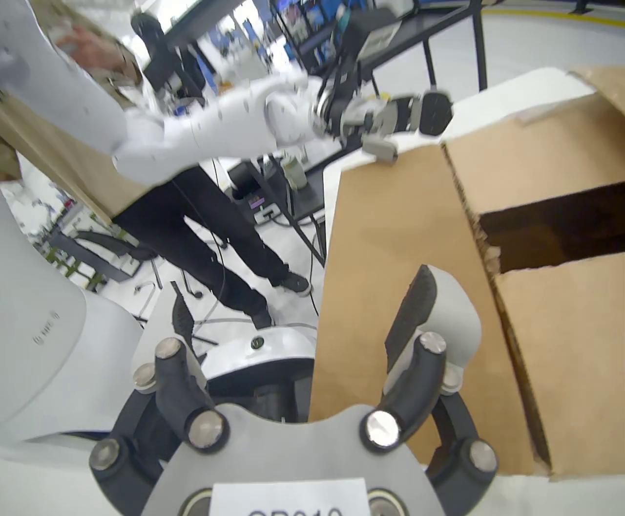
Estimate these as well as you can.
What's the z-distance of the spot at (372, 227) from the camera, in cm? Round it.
Approximately 24 cm.
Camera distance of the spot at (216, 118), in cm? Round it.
Approximately 39 cm.
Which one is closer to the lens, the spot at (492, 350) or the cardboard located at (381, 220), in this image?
The spot at (492, 350).
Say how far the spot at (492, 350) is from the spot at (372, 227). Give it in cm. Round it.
Approximately 14 cm.
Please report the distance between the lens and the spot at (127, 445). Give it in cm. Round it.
Approximately 6 cm.
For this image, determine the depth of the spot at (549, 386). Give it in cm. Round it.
Approximately 11 cm.
